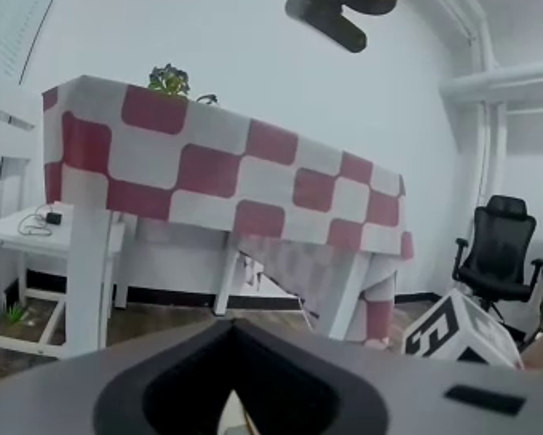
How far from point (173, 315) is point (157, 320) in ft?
0.336

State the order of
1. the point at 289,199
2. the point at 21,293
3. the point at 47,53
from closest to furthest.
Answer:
1. the point at 289,199
2. the point at 47,53
3. the point at 21,293

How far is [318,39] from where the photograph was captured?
1286mm

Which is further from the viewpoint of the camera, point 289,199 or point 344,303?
point 344,303

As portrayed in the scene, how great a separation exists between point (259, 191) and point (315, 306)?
18.03 inches

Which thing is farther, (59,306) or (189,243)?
(189,243)

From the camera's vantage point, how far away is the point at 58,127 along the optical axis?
0.188 meters

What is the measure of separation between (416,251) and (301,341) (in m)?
2.471

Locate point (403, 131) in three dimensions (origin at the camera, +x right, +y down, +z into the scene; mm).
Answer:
(1063, -660, 1784)

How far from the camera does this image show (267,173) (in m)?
0.351

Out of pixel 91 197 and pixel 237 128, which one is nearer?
pixel 91 197

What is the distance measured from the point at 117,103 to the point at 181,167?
0.119 meters

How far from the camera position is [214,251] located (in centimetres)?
125.8

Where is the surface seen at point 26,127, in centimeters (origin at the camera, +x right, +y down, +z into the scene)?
(-86.5, -32.6, 55.7)

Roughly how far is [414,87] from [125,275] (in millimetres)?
2521

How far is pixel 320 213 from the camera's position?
0.406 meters

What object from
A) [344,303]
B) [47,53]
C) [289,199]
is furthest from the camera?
[47,53]

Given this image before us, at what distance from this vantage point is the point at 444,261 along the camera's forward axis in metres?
2.534

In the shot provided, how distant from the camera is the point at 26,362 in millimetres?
476

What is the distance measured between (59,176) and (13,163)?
800mm

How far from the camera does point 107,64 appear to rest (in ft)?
2.560

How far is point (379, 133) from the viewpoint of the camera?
1.644m

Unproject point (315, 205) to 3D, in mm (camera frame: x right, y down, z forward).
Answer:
(73, -19, 399)
